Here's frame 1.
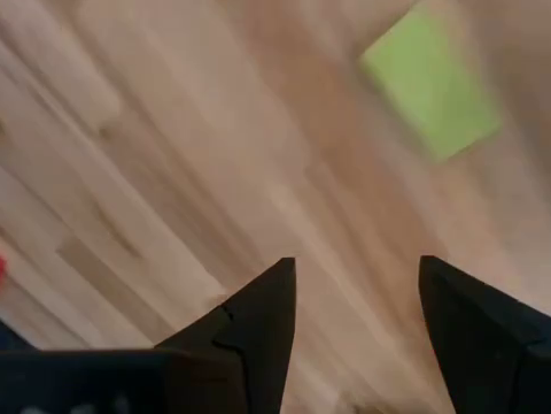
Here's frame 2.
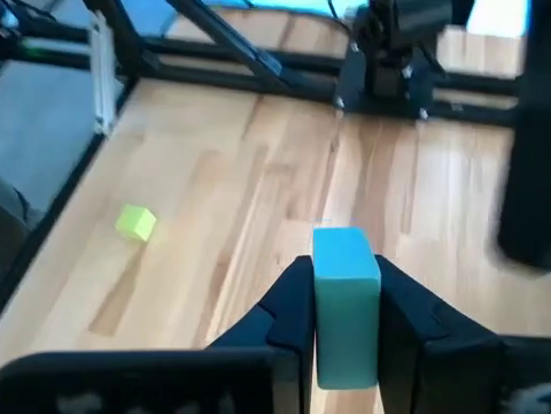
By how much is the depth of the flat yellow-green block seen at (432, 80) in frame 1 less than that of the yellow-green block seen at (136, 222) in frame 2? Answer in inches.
10
